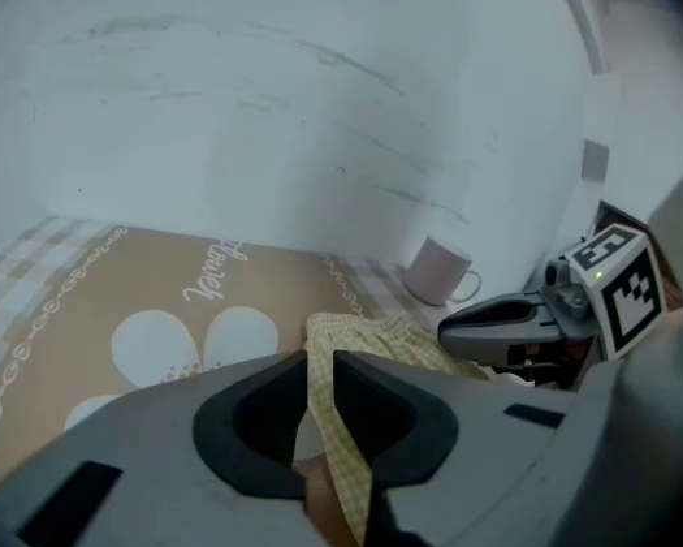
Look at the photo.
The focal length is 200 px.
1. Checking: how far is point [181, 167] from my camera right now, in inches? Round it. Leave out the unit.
7
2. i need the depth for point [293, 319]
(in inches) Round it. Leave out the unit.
7
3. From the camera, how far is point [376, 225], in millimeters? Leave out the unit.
337
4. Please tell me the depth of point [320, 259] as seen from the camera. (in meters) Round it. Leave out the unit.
0.31
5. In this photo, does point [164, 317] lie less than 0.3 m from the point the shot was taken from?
Yes.
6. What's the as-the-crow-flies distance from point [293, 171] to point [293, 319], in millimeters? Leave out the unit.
192
